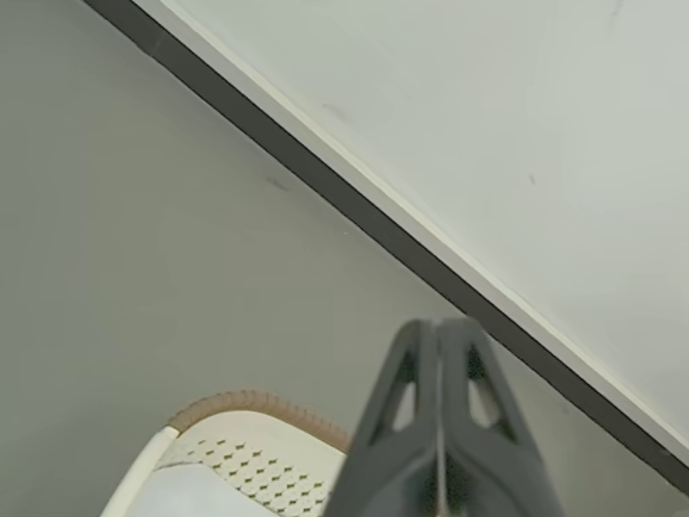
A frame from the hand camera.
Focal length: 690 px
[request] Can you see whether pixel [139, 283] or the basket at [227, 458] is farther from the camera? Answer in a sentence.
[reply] Between pixel [139, 283] and the basket at [227, 458], the greater distance from the camera belongs to pixel [139, 283].
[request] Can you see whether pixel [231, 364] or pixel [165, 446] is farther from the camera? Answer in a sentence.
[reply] Between pixel [231, 364] and pixel [165, 446], the greater distance from the camera belongs to pixel [231, 364].
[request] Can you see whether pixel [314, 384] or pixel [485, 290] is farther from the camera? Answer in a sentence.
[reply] Between pixel [314, 384] and pixel [485, 290], the greater distance from the camera belongs to pixel [485, 290].
